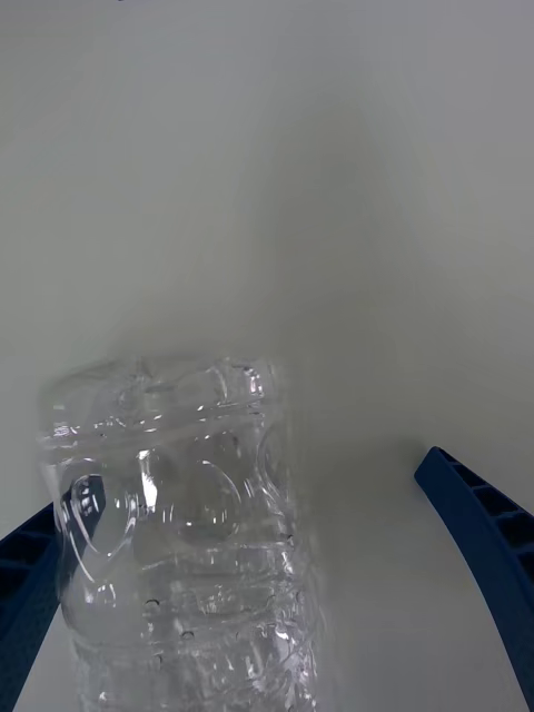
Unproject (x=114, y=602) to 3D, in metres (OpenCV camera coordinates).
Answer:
(-0.048, 0.078, 0.139)

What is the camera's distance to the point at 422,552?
136 millimetres

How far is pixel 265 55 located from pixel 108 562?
0.180m

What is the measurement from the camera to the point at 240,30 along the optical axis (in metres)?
0.156

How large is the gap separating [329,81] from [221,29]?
4.5 centimetres

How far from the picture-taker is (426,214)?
0.470ft

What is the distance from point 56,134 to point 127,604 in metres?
0.168

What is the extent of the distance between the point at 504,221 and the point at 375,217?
41 mm

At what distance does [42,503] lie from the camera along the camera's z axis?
5.94 inches

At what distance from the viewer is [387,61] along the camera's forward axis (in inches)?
5.86

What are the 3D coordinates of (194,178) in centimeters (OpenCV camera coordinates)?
(-2.4, -6.4, 15.4)

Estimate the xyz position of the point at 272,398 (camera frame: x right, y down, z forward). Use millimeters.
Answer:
(3, 13, 144)

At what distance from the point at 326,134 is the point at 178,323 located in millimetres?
83

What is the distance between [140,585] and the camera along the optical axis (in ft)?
0.456

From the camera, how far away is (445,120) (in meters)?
0.145

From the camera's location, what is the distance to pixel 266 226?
0.149 metres

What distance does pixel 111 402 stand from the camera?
0.488ft

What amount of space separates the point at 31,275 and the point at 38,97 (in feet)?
0.226
